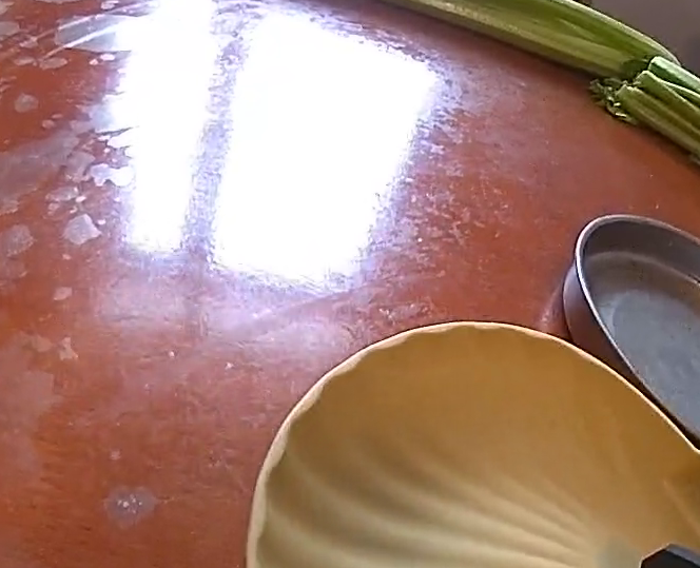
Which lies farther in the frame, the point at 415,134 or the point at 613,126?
the point at 613,126

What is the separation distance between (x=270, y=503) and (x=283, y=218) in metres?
0.132

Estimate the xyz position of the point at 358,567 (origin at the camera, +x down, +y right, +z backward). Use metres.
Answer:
(0.058, 0.002, -0.124)

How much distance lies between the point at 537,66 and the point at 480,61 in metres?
0.061

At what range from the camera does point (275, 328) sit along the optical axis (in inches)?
7.52

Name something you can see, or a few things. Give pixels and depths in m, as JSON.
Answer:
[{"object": "yellow shell-shaped plate", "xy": [454, 527], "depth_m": 0.142}, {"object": "round red table", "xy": [22, 316], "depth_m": 0.171}]

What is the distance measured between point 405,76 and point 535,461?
260mm

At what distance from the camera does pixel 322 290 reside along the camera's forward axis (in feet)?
0.682

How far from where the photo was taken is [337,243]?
22.8cm

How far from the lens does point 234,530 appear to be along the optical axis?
14.1cm

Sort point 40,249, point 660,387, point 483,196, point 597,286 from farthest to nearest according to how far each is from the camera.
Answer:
1. point 483,196
2. point 597,286
3. point 660,387
4. point 40,249

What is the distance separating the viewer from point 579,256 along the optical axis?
224mm

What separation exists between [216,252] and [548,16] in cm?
36.9

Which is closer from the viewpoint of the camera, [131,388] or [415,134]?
[131,388]

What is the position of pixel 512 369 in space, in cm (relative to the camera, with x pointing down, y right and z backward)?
(2.2, 4.3, -16.6)

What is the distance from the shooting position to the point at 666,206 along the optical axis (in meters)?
0.344

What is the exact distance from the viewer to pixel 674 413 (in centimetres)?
17.6

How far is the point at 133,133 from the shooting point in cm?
25.2
